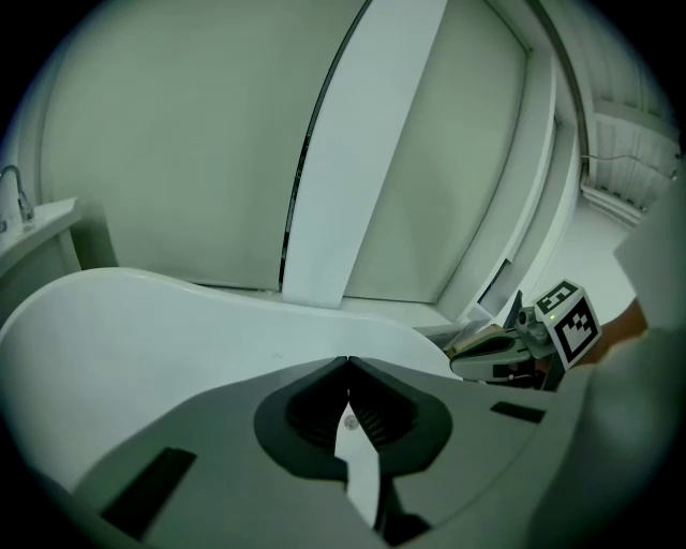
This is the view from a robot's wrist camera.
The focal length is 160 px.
> The point at (x=202, y=245): how much farther than the point at (x=385, y=162)?
113 mm.
> Find the depth of the point at (x=424, y=301).
1024 mm.
> What is the distance between the point at (x=424, y=301) and the point at (x=312, y=143), measured point to point?
1065 mm.
